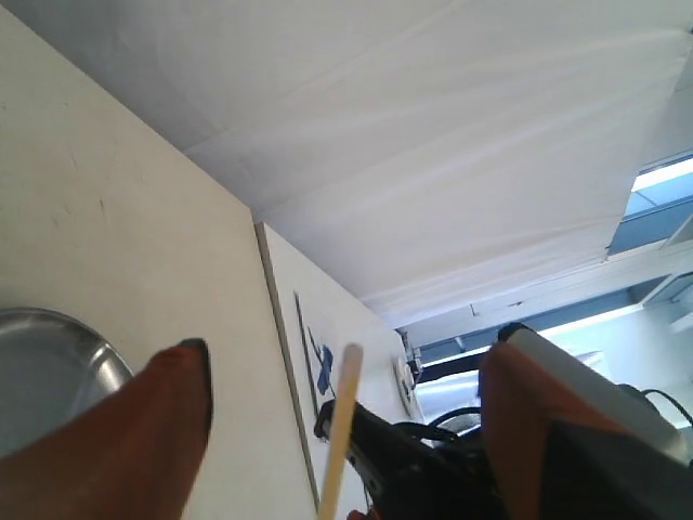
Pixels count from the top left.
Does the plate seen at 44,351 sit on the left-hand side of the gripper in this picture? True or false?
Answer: True
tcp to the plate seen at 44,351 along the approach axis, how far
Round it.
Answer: 26 centimeters
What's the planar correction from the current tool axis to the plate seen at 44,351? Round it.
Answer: 24 centimeters left; 16 centimeters down
